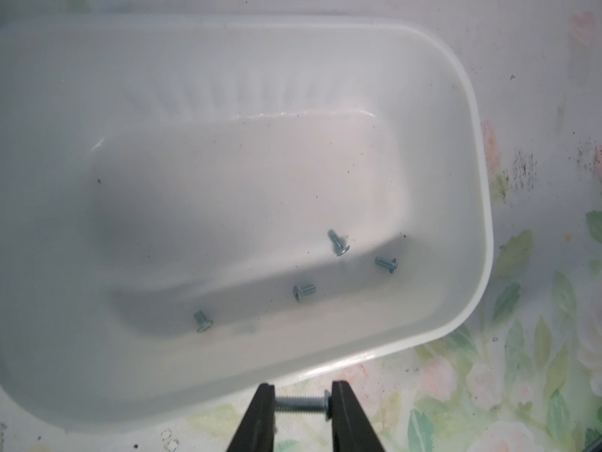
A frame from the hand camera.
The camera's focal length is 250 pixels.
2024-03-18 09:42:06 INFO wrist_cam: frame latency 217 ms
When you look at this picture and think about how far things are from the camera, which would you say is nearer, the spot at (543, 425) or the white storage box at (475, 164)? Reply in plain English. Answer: Of the spot at (543, 425) and the white storage box at (475, 164), the lower depth value goes to the white storage box at (475, 164).
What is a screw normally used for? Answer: A screw is normally used to fasten parts together.
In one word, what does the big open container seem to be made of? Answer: Plastic
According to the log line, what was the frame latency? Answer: 217 ms
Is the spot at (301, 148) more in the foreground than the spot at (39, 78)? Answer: No
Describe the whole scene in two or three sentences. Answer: A white, rounded tub holding four small screws sits on a pale surface with a pattern of leaves and pink flowers. At the bottom edge, two dark gripper fingers hold a longer screw or bolt between them.
